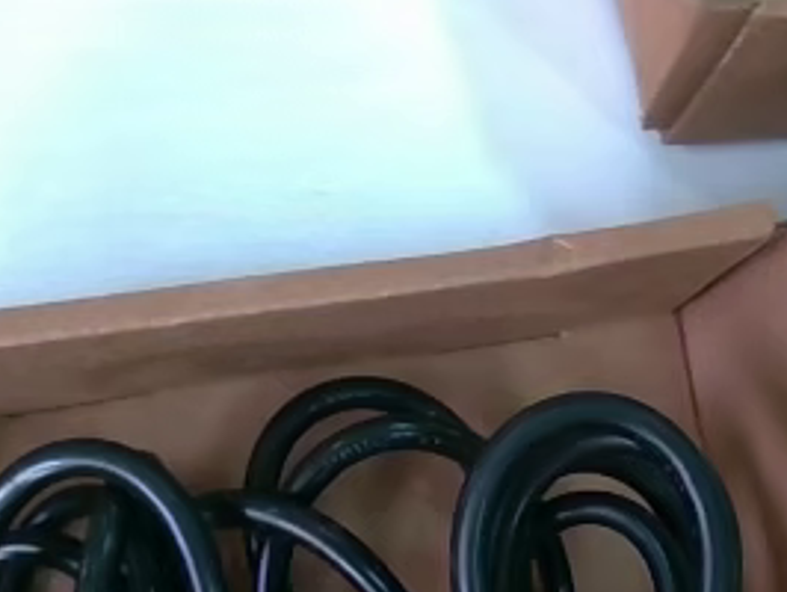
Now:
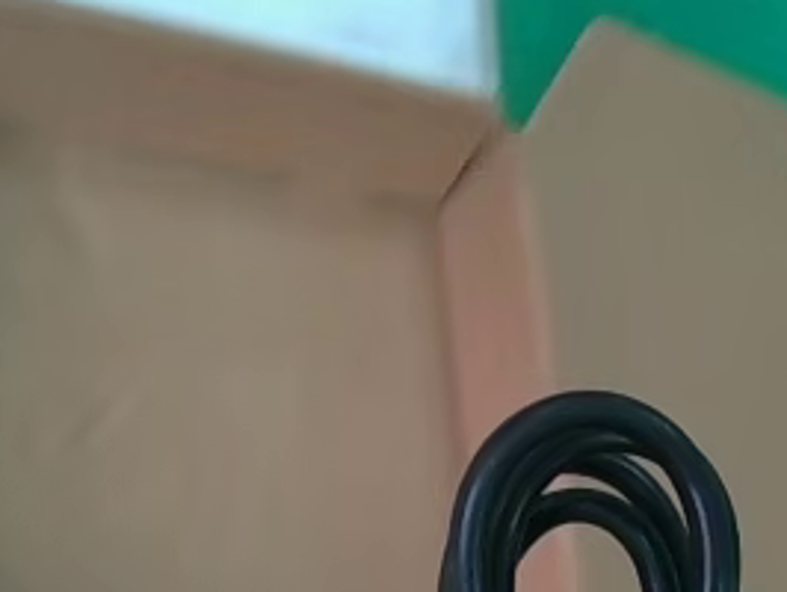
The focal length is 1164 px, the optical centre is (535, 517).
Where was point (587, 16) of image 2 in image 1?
out of view
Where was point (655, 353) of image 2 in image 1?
out of view
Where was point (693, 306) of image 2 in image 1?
out of view
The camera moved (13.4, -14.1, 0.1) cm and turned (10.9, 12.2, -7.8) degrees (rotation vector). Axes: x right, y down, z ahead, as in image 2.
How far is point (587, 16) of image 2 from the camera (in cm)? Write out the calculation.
Match in image 1: out of view, so can't triangulate
Estimated depth ≈ 47.3 cm
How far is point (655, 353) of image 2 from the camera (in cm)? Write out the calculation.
Match in image 1: out of view, so can't triangulate
Estimated depth ≈ 40.1 cm
